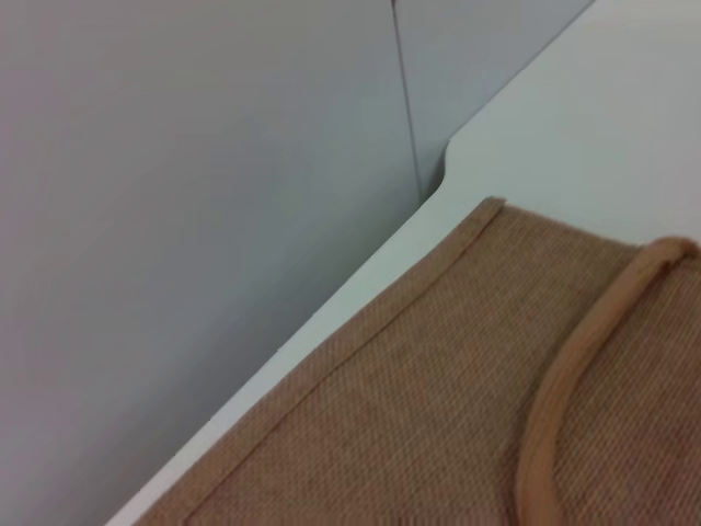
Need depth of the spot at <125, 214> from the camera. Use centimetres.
It's 28.7cm away.

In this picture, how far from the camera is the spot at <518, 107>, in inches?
Depth: 18.8in.

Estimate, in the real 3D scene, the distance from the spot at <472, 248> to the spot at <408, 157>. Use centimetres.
Just about 11.3cm.

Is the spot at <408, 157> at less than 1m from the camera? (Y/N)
Y

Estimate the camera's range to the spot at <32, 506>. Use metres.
I'd estimate 0.307m.

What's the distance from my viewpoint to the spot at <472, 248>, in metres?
It's about 0.345m away.

